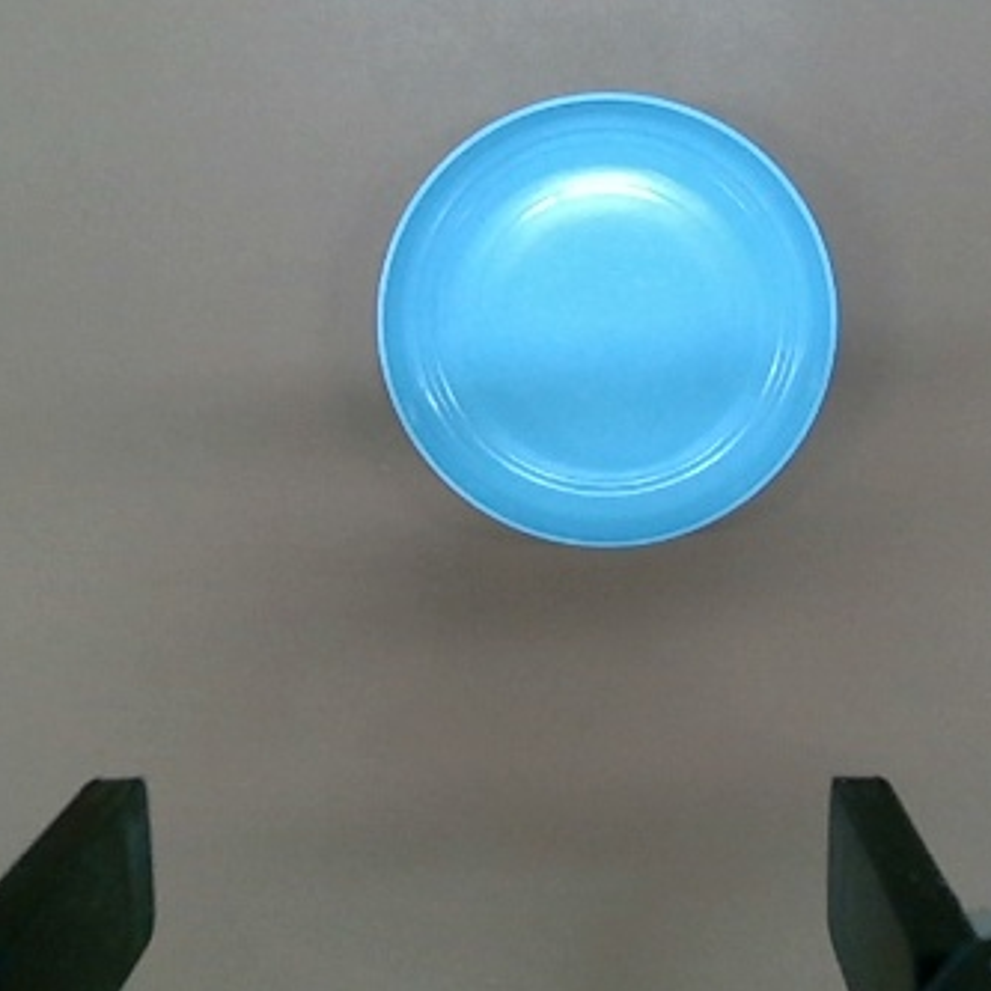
Q: Set the gripper width for the blue plate: how wide is it? Tell me briefly.
A: roughly 19.9 cm
Q: What's the distance from my viewpoint to the blue plate? Answer in a sentence.
A: Its depth is about 51.6 cm.
